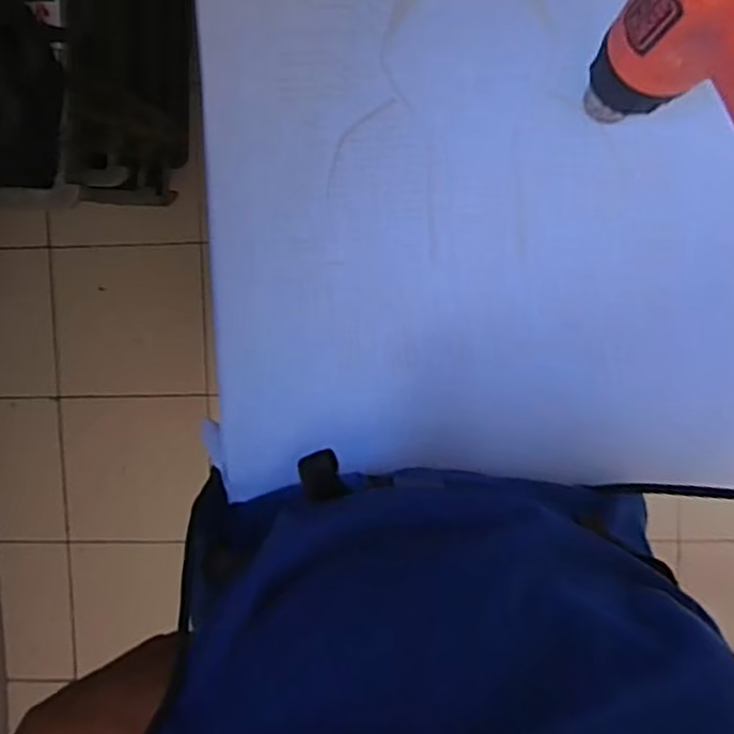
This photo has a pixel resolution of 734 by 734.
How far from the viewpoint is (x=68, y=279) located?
1400mm

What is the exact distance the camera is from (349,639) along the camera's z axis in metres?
0.34

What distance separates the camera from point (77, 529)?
1542mm

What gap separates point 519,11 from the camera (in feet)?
1.65

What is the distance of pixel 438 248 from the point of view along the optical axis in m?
0.54

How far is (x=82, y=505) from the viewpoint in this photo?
153.7 cm

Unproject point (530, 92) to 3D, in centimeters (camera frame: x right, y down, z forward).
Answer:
(11.5, -20.1, 51.6)

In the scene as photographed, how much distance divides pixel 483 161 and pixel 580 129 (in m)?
0.07

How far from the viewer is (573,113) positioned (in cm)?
51.9

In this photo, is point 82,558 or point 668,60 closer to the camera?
point 668,60

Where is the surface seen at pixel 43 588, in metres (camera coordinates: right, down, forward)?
(-0.726, 0.483, 1.546)

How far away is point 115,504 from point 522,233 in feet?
4.18

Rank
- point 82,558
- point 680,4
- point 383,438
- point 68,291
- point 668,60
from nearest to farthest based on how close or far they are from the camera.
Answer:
point 680,4 < point 668,60 < point 383,438 < point 68,291 < point 82,558

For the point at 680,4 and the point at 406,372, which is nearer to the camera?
the point at 680,4

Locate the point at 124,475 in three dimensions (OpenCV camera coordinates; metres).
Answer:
(-0.542, 0.234, 1.535)

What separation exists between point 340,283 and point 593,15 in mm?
260

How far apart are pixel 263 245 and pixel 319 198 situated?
2.19 inches

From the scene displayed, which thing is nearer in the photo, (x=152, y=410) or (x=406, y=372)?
(x=406, y=372)

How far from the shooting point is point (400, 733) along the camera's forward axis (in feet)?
0.95

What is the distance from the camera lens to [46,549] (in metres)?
1.54

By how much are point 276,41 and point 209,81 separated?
0.06 m

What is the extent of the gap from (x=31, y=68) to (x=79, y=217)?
0.91 metres

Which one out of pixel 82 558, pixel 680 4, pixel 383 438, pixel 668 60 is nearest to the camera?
pixel 680 4
